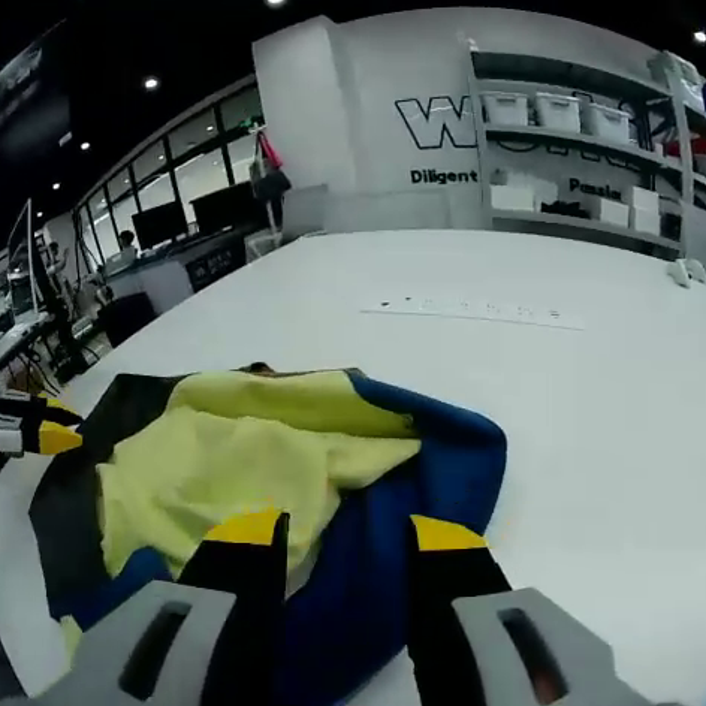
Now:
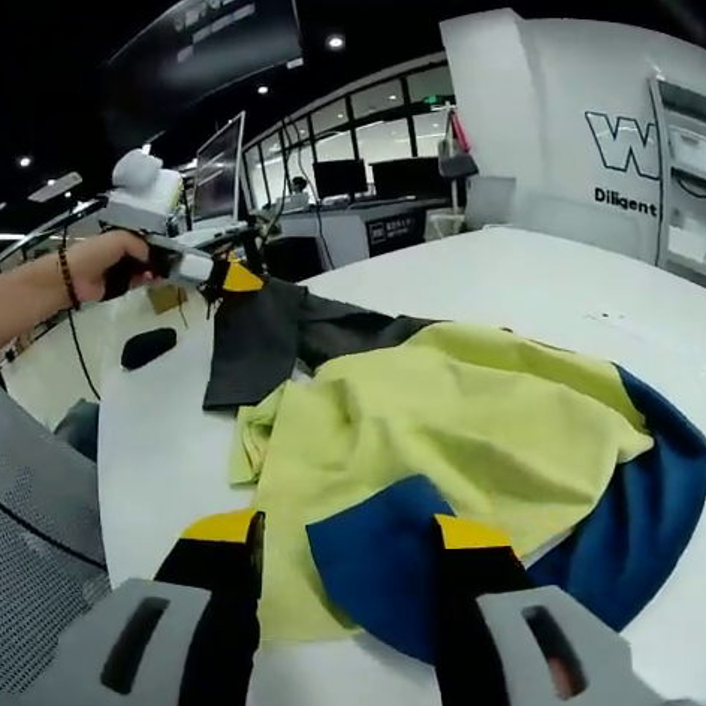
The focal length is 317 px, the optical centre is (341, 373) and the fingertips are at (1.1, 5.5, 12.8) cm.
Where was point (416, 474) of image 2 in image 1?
[144, 547]
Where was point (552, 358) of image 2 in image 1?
[276, 388]
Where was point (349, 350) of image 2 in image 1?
[130, 431]
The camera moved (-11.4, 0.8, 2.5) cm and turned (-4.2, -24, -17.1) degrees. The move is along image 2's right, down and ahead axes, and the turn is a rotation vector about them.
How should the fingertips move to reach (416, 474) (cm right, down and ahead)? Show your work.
Match in image 1: (144, 547)
Lens distortion: too large to triangulate
Depth ≈ 16.7 cm
Right of the camera ≈ 4.2 cm
Down from the camera ≈ 5.7 cm
Offset = (right, down, depth) - fingertips = (4.2, 5.7, 16.7) - (1.1, 5.5, 12.8) = (3.1, 0.2, 3.9) cm
Between the fingers? no
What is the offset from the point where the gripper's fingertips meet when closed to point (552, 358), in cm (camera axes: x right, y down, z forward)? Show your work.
Match in image 1: (276, 388)
Lens distortion: too large to triangulate
Depth ≈ 21.0 cm
Right of the camera ≈ 16.7 cm
Down from the camera ≈ -1.2 cm
Offset = (right, down, depth) - fingertips = (16.7, -1.2, 21.0) - (1.1, 5.5, 12.8) = (15.6, -6.7, 8.2) cm
Between the fingers? no
